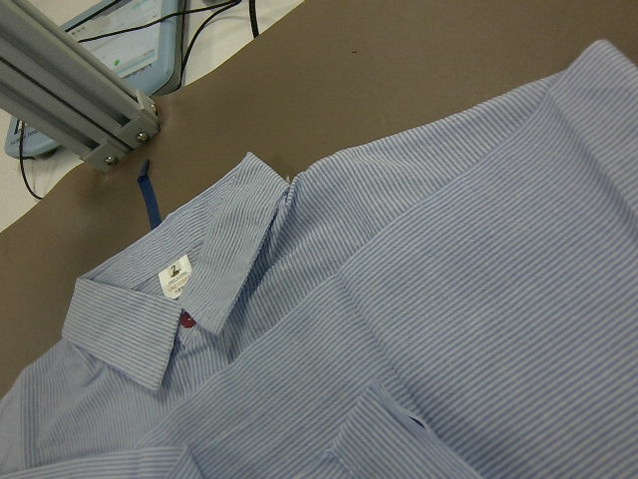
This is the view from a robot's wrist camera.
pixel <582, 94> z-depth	8.9 in
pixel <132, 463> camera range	10.4 in
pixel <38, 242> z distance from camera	15.5 in
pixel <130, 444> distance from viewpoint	10.8 in
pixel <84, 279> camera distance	13.3 in
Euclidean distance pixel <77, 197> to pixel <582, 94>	14.8 in
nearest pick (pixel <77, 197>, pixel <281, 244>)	pixel <281, 244>
